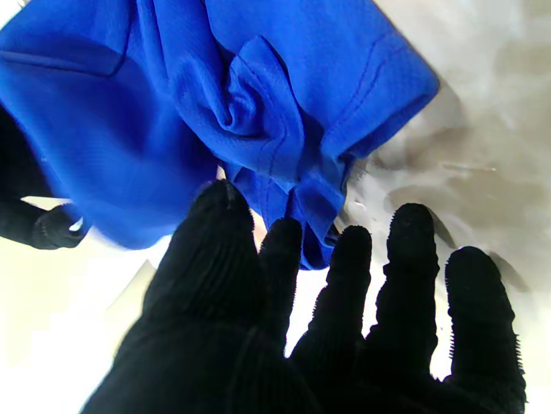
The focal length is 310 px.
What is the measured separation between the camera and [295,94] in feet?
0.394

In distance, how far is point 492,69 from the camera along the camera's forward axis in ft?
0.254

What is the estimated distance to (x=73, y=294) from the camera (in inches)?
18.69

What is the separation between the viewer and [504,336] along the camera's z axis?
9.4 centimetres

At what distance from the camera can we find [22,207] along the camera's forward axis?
183 millimetres

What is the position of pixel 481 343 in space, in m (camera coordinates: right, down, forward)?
(0.065, 0.043, 0.094)

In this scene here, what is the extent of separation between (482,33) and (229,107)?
93mm

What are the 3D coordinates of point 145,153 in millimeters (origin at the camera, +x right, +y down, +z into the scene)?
(-63, -26, 157)

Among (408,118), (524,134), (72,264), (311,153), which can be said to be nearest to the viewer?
(524,134)

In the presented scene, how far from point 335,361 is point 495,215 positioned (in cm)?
7.2

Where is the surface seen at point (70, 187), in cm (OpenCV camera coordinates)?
(-9.2, -0.9, 14.6)

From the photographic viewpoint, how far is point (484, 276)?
10.3 cm

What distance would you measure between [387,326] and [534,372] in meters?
0.082

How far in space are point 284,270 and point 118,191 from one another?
92mm

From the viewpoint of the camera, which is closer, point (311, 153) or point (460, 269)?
point (460, 269)

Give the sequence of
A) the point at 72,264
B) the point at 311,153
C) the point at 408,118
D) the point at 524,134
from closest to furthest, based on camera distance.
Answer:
1. the point at 524,134
2. the point at 408,118
3. the point at 311,153
4. the point at 72,264

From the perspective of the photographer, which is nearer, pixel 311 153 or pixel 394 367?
pixel 394 367

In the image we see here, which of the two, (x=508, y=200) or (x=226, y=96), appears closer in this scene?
(x=508, y=200)

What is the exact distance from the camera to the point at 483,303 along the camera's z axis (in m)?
0.099

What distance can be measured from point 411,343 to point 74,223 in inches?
7.22

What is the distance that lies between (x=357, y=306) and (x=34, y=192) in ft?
0.648

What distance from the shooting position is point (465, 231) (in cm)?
11.5

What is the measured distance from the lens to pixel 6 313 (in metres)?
0.449
